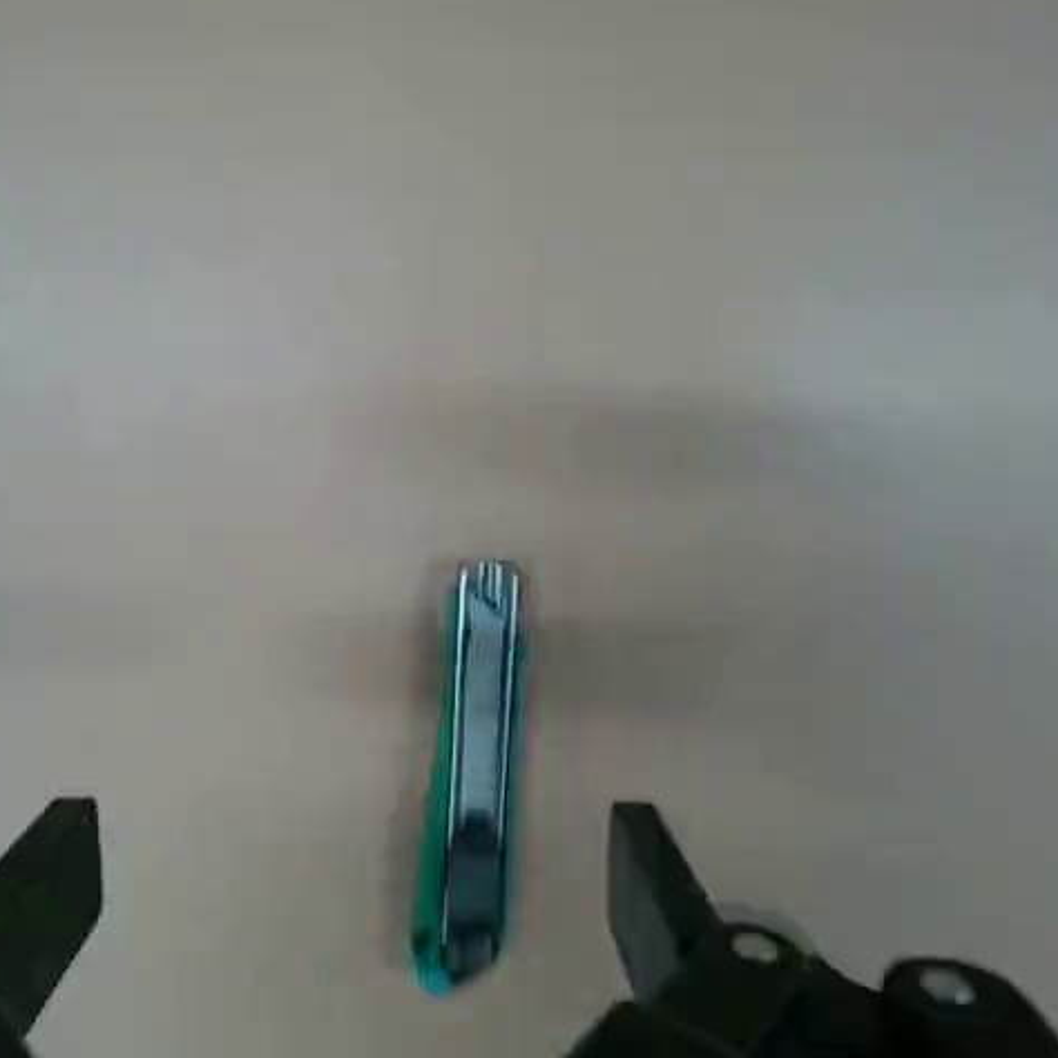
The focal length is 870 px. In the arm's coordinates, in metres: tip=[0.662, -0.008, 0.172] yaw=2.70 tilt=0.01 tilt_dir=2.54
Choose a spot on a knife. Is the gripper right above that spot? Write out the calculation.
Knife: at (467, 768)
Where the gripper would land: (385, 609)
Error right in the image: about 0.031 m
Error up in the image: about -0.058 m
Image right, in the arm's axes = (cos(yaw), sin(yaw)) = (cos(2.70), sin(2.70)) = (-0.904, 0.427)
Image up, in the arm's axes = (-sin(yaw), cos(yaw)) = (-0.427, -0.904)
Move = error right * image right + error up * image up = 0.031 * (-0.904, 0.427) + (-0.058) * (-0.427, -0.904) = (-0.003, 0.066) m
Goal = tip + move = (0.662, -0.008) + (-0.003, 0.066) = (0.659, 0.058) m
Distance to move = sqrt((-0.003)^2 + 0.066^2) = 0.066 m
Lined up (within 0.02 m)? 0.066 >= 0.02, so no
